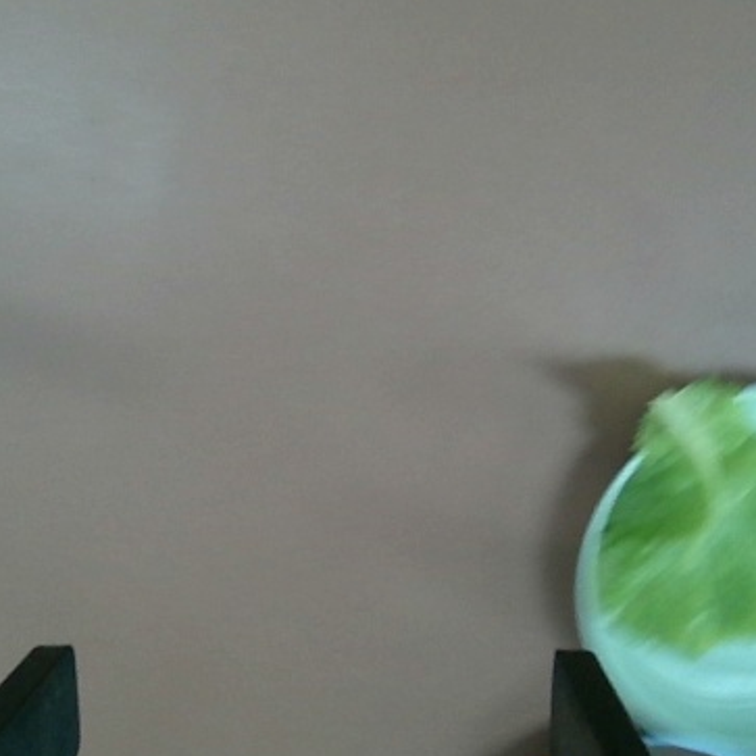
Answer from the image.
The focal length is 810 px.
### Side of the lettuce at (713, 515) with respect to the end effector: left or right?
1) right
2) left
1)

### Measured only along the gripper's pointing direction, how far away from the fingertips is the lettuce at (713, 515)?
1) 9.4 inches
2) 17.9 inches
1)

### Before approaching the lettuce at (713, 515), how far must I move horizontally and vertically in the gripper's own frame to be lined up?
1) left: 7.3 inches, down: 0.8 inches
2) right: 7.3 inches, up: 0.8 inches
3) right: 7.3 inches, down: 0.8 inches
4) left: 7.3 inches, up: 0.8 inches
3)

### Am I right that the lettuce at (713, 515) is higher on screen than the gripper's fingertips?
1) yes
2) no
1)

